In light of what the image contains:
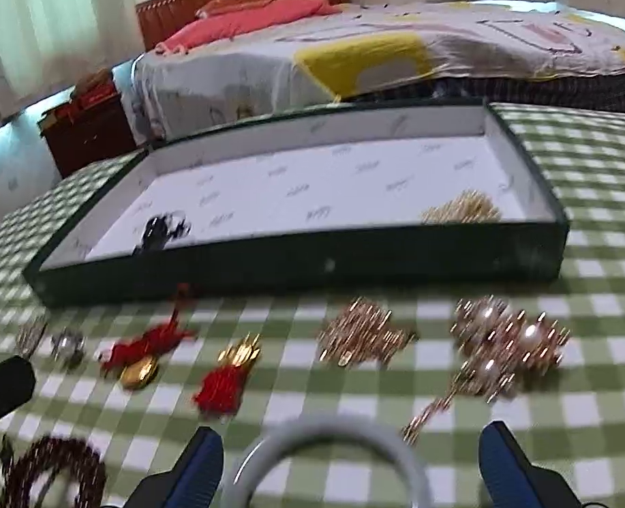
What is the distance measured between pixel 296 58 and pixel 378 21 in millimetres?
525

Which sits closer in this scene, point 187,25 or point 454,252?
point 454,252

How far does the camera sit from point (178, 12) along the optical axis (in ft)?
6.983

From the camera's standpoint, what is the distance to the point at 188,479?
0.083 meters

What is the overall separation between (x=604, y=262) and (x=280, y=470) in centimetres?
19.2

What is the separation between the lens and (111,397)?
0.178 m

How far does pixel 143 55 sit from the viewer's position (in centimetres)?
207.5

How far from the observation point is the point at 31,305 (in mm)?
273

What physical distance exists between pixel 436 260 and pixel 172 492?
0.484 ft

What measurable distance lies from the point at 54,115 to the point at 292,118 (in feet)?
6.644

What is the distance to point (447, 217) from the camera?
8.73 inches

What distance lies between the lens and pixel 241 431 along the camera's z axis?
149 millimetres

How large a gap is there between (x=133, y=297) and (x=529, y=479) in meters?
0.226

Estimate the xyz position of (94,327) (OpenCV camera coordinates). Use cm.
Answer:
(-13.4, 4.0, 22.8)

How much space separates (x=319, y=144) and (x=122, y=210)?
190 mm

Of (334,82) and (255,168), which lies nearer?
(255,168)

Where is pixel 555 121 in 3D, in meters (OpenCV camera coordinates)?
(0.228, -0.139, 0.342)

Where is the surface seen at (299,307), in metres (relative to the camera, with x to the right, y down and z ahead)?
(-0.006, 0.026, 0.202)

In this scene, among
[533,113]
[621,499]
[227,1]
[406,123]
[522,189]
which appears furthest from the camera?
[227,1]

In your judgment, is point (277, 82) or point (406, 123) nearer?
point (406, 123)

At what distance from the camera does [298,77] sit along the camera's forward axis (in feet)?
1.773

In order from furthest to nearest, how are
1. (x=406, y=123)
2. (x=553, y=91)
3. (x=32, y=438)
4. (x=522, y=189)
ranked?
1. (x=553, y=91)
2. (x=406, y=123)
3. (x=522, y=189)
4. (x=32, y=438)

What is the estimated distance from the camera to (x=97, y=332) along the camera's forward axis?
0.733ft
